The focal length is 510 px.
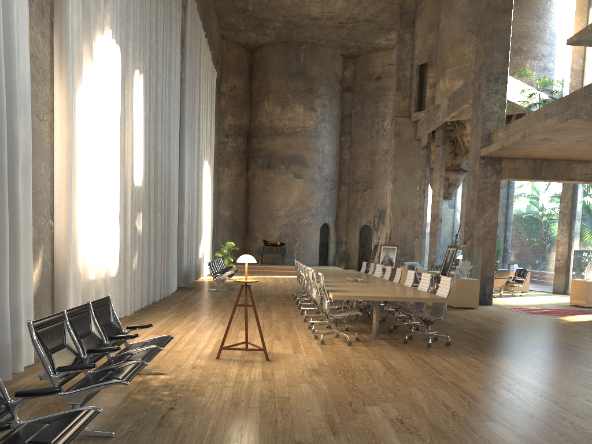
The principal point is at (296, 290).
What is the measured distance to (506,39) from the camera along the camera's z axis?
1285cm

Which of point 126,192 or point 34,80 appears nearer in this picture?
point 34,80

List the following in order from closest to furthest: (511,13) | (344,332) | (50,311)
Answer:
(50,311) < (344,332) < (511,13)

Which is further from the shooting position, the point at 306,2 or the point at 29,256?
the point at 306,2

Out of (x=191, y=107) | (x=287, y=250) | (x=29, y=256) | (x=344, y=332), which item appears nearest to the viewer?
(x=29, y=256)

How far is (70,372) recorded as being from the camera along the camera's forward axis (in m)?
3.59

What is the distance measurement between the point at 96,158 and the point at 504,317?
8.69 meters

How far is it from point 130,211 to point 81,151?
93.3 inches

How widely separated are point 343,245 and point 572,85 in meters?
13.8

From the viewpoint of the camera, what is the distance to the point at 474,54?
16081 mm

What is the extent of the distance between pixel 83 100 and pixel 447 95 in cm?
1359

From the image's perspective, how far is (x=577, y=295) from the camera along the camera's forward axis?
14.0 m

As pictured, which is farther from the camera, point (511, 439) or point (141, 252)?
point (141, 252)

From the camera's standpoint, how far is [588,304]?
1361 centimetres

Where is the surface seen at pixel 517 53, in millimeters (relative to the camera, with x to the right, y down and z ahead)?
(6808, -7285, 15602)

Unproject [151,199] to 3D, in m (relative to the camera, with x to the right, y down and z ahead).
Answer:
(-2.93, -1.86, 10.31)

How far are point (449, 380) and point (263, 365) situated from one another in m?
2.10

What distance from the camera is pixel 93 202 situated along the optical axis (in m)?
6.97

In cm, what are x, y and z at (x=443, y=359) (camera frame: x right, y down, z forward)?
(192, 90, 662)

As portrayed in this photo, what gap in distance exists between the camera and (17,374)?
5.23 m

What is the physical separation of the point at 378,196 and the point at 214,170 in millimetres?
8716

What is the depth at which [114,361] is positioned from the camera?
4.47 meters

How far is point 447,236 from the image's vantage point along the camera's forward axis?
94.5ft
